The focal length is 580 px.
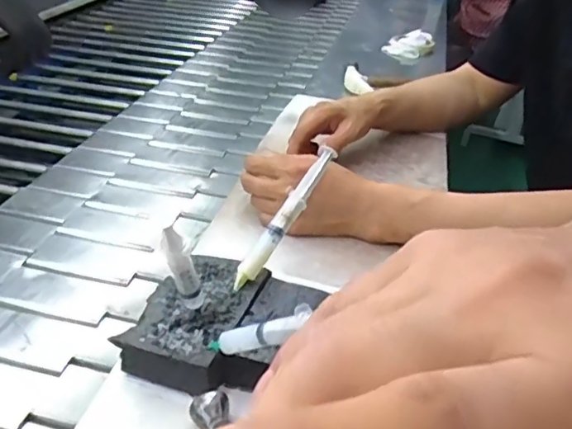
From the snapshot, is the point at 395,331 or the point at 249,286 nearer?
the point at 395,331

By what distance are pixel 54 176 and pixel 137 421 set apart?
19.75 inches

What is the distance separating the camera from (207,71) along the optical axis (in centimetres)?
122.1

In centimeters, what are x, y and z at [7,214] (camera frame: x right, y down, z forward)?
(-34.7, 0.1, 71.5)

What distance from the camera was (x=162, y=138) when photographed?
0.937m

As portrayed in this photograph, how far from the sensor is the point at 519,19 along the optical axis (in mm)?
918

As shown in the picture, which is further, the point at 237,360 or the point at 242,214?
the point at 242,214

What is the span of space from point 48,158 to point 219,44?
0.658 m

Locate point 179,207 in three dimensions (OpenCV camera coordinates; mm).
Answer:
(-139, -9, 751)

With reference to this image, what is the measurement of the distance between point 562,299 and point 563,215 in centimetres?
48.1

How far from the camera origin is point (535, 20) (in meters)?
0.906

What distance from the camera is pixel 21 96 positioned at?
3.486 ft

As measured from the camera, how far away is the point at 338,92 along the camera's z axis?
40.19 inches

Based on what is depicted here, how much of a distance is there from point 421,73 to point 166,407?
99.7cm

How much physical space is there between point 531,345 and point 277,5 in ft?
7.563

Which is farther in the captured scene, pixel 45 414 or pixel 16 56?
pixel 16 56

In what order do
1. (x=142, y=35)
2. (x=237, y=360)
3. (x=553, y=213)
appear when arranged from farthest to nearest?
1. (x=142, y=35)
2. (x=553, y=213)
3. (x=237, y=360)

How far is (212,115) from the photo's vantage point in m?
1.015

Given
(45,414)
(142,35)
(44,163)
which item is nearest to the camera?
(45,414)

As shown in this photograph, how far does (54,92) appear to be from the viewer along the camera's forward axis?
108.3 cm

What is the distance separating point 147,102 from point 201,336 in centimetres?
71.4

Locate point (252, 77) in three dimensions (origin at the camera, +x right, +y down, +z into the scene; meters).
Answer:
(-0.070, -0.288, 1.204)

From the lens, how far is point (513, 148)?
8.309ft
